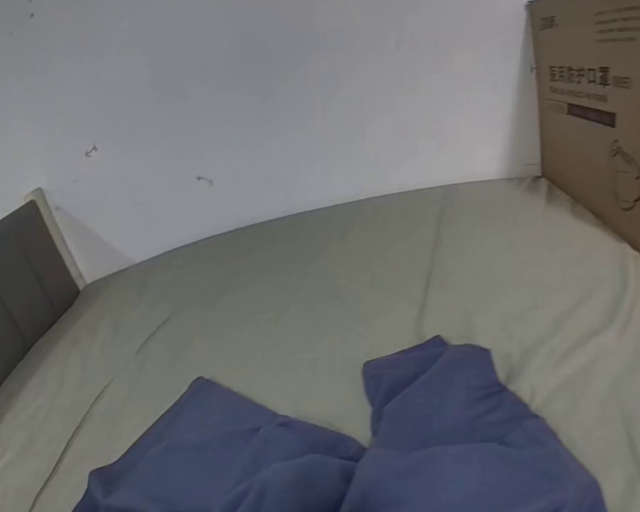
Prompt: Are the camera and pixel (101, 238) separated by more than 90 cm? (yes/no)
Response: Yes

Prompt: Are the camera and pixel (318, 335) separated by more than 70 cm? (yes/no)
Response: No

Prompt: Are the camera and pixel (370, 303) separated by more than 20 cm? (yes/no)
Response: Yes

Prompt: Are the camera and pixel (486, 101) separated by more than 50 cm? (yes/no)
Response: Yes

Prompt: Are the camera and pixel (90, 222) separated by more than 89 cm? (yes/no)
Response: Yes

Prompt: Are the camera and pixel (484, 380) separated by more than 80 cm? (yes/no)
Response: No

